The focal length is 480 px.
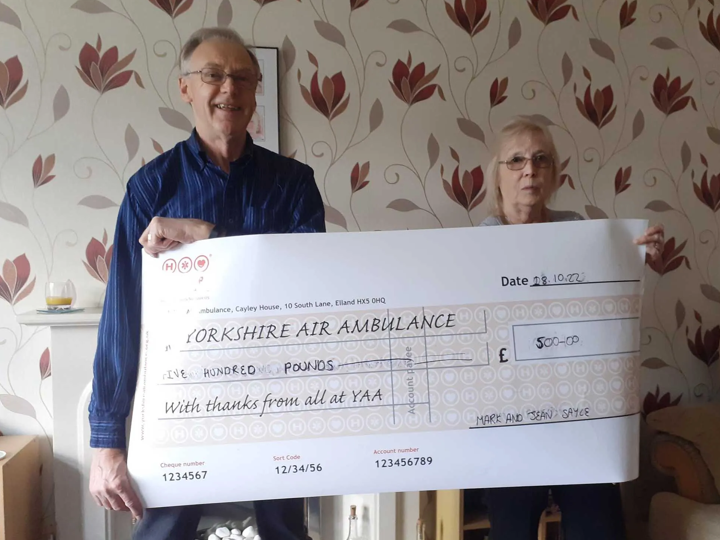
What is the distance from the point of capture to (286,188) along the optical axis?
105 centimetres

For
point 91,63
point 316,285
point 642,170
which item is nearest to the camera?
point 316,285

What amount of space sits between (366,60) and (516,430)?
4.27ft

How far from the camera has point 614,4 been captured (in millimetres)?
1782

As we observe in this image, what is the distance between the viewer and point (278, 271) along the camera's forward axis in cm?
90

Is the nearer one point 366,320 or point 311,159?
point 366,320

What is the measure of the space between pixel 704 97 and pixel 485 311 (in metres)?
1.67

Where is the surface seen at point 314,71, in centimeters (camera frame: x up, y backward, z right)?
(68, -162, -16)

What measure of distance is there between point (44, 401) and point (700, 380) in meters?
2.44

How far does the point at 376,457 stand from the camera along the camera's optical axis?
0.90 m

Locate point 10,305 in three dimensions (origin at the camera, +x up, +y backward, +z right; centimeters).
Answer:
(-12, -155, -113)

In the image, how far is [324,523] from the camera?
152 centimetres

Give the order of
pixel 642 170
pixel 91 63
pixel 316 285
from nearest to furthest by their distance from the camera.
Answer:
pixel 316 285 → pixel 91 63 → pixel 642 170

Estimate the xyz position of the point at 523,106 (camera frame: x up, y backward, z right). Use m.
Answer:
(0.60, -1.74, 0.60)

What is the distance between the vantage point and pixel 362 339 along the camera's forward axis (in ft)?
2.98

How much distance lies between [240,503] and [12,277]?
1.03m

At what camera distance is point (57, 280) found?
5.08 feet

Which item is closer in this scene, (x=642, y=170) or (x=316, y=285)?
(x=316, y=285)

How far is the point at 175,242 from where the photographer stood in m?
0.90

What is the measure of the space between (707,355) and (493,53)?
148 cm

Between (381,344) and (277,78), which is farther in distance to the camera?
(277,78)

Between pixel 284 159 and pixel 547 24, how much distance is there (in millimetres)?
1270

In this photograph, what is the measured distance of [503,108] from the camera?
5.67 feet
